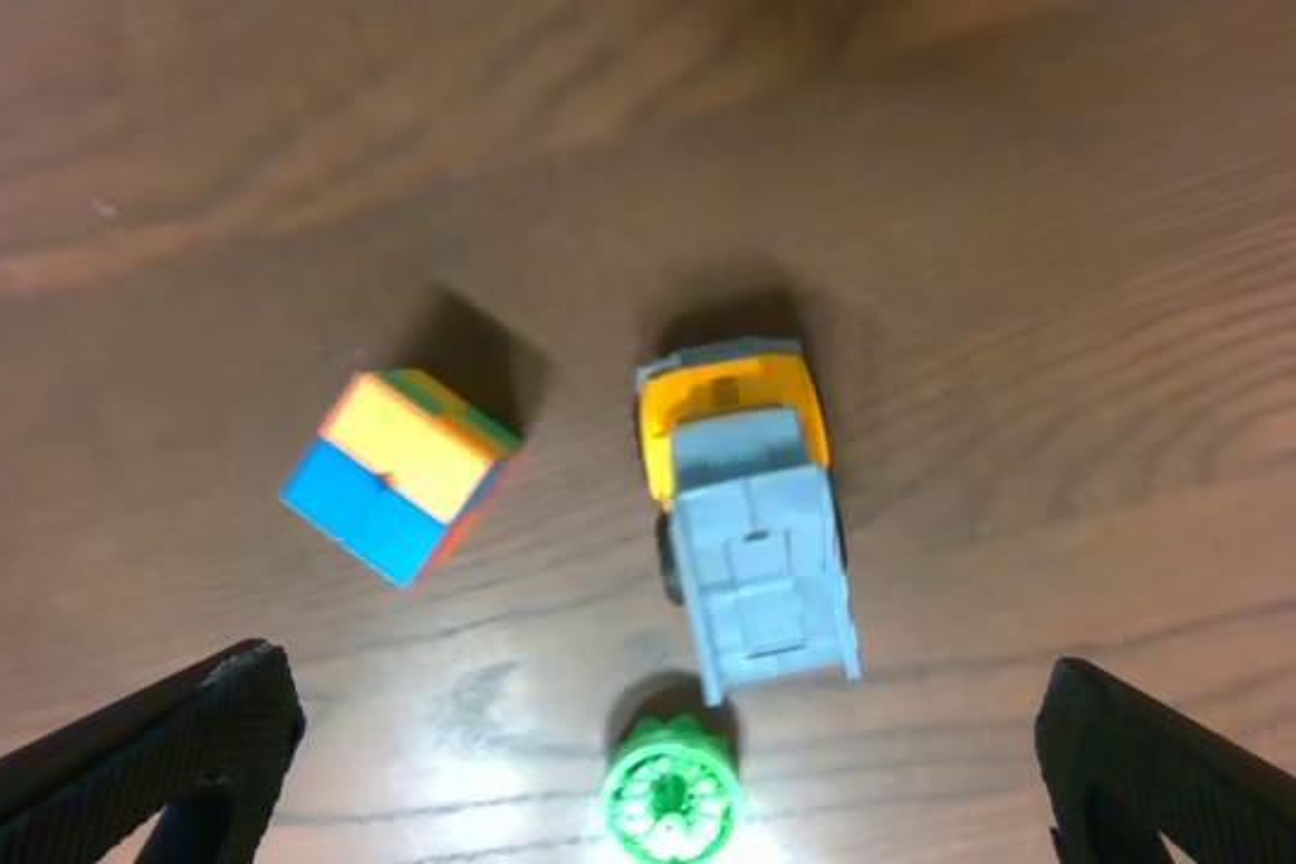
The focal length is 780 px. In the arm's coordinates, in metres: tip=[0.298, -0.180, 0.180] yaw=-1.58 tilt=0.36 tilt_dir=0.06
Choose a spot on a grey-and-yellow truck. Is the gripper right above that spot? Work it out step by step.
Grey-and-yellow truck: pixel (750, 519)
Where the gripper would land: (668, 528)
Error right in the image ≈ 0.022 m
Error up in the image ≈ 0.002 m
Image right, in the arm's axes = (cos(yaw), sin(yaw)) = (cos(-1.58), sin(-1.58)) = (-0.009, -1.000)
Image up, in the arm's axes = (-sin(yaw), cos(yaw)) = (1.000, -0.009)
Move = error right × image right + error up × image up = 0.022 × (-0.009, -1.000) + 0.002 × (1.000, -0.009) = (0.002, -0.022) m
New position = tip + move = (0.298, -0.180) + (0.002, -0.022) = (0.300, -0.202) m
Distance to move = √(0.002² + (-0.022)²) = 0.022 m
Lined up (within 0.02 m)? 0.022 ≥ 0.02, so no
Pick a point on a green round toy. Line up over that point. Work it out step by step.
Green round toy: pixel (673, 795)
Where the gripper would land: (668, 528)
Error right in the image ≈ 0.001 m
Error up in the image ≈ -0.105 m
Image right, in the arm's axes = (cos(yaw), sin(yaw)) = (cos(-1.58), sin(-1.58)) = (-0.009, -1.000)
Image up, in the arm's axes = (-sin(yaw), cos(yaw)) = (1.000, -0.009)
Move = error right × image right + error up × image up = 0.001 × (-0.009, -1.000) + (-0.105) × (1.000, -0.009) = (-0.105, 0.000) m
New position = tip + move = (0.298, -0.180) + (-0.105, 0.000) = (0.193, -0.180) m
Distance to move = √((-0.105)² + 0.000²) = 0.105 m
Already lined up (within 0.02 m)? 0.105 ≥ 0.02, so no
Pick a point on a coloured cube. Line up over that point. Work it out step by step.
Coloured cube: pixel (397, 471)
Where the gripper would land: (668, 528)
Error right in the image ≈ -0.085 m
Error up in the image ≈ 0.011 m
Image right, in the arm's axes = (cos(yaw), sin(yaw)) = (cos(-1.58), sin(-1.58)) = (-0.009, -1.000)
Image up, in the arm's axes = (-sin(yaw), cos(yaw)) = (1.000, -0.009)
Move = error right × image right + error up × image up = -0.085 × (-0.009, -1.000) + 0.011 × (1.000, -0.009) = (0.012, 0.085) m
New position = tip + move = (0.298, -0.180) + (0.012, 0.085) = (0.310, -0.095) m
Distance to move = √(0.012² + 0.085²) = 0.086 m
Already lined up (within 0.02 m)? 0.086 ≥ 0.02, so no
